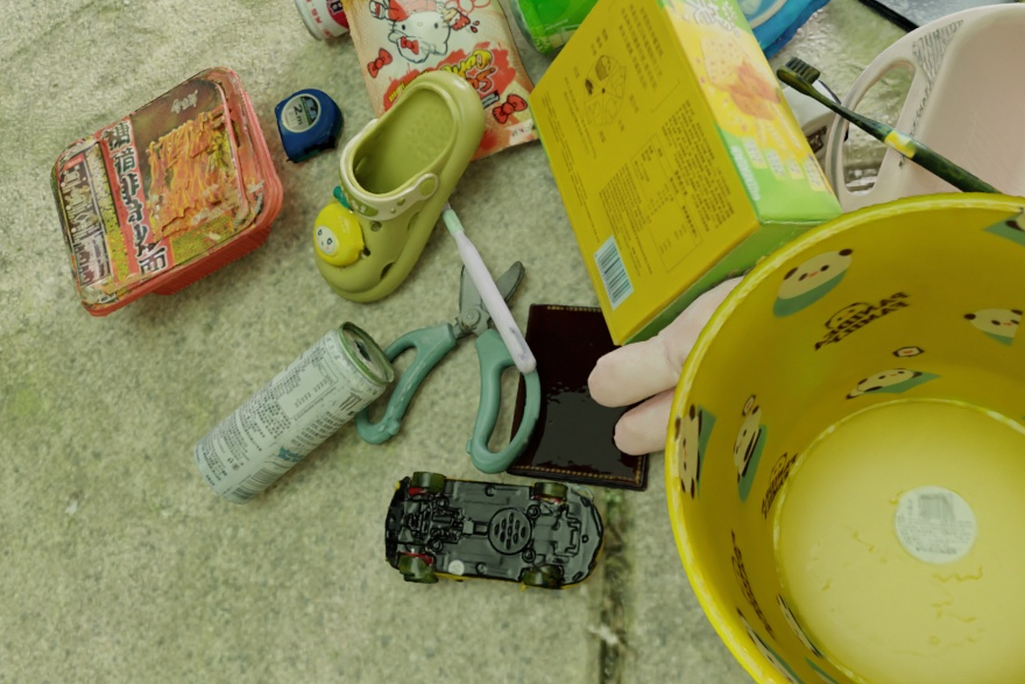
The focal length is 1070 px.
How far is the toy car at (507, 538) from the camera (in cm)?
69.9
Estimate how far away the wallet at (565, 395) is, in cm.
72.4
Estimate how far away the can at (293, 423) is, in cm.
76.0
